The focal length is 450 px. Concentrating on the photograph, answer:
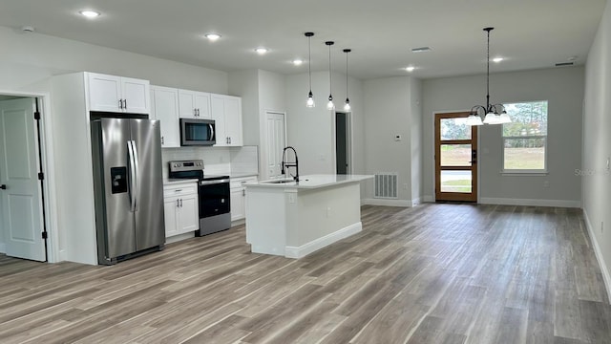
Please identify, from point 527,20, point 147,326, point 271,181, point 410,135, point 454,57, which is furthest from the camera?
point 410,135

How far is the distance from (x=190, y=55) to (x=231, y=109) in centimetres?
137

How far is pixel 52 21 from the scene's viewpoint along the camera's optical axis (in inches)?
191

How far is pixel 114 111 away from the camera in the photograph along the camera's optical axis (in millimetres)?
5656

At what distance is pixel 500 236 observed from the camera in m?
6.47

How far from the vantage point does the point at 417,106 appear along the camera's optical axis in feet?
32.8

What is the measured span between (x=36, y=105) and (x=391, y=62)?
18.0ft

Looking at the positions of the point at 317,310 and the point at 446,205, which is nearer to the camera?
the point at 317,310

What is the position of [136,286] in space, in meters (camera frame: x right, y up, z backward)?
(-1.71, -1.15, -4.55)

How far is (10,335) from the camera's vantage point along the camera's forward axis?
339 cm

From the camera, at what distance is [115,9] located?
14.6ft

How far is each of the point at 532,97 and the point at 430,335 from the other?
7.55m

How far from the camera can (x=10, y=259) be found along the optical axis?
579 cm

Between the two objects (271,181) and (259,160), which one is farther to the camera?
(259,160)

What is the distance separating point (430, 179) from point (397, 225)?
3246 millimetres

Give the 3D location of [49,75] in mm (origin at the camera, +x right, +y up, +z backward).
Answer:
(-3132, 1172, -5496)

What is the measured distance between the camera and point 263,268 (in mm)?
5102

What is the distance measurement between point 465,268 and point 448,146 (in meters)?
5.67

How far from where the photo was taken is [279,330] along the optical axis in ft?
11.1

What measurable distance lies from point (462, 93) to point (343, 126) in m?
2.74

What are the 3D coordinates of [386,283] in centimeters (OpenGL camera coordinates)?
(80, -110, -446)

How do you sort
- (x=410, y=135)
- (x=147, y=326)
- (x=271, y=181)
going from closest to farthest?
(x=147, y=326) → (x=271, y=181) → (x=410, y=135)

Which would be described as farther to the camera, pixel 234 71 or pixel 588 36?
pixel 234 71
